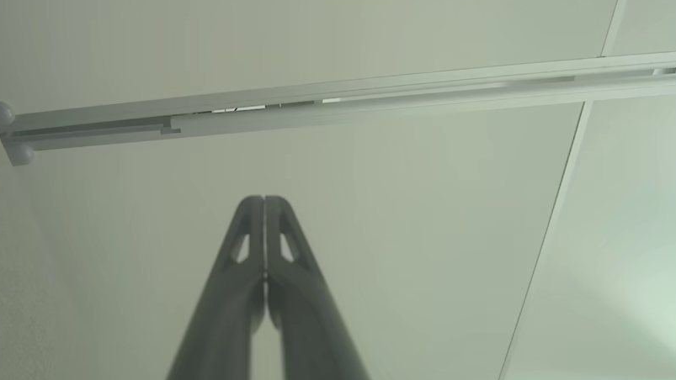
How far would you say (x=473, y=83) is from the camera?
2.518 feet

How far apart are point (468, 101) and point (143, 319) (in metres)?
0.81

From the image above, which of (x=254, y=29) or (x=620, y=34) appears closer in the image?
(x=254, y=29)

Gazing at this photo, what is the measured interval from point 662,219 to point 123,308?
4.052 ft

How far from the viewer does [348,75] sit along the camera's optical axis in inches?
27.70

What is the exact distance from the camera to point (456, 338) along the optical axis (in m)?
1.10

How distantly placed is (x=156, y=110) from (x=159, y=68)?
0.240 ft

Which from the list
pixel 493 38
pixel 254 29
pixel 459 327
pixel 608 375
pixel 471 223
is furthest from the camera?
pixel 608 375

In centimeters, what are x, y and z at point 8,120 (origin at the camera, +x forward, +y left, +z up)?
(59.8, 54.3, 11.5)

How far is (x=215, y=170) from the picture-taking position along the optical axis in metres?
0.74

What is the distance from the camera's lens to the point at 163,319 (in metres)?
0.89

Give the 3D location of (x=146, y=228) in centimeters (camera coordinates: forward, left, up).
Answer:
(76.8, 37.5, -7.6)

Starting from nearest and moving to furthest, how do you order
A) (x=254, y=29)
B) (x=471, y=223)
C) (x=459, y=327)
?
(x=254, y=29) < (x=471, y=223) < (x=459, y=327)

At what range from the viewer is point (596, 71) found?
0.81m

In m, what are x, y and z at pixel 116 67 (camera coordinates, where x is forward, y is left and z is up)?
(0.604, 0.351, 0.196)

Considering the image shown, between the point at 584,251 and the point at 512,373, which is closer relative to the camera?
the point at 584,251

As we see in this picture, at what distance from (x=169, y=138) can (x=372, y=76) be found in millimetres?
369

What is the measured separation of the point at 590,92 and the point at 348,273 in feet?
1.90

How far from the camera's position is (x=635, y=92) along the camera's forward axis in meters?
0.85

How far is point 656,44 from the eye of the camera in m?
0.81

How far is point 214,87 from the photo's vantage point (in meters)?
0.66

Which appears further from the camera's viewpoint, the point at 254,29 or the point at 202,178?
the point at 202,178

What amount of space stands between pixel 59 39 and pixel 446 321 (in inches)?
39.80
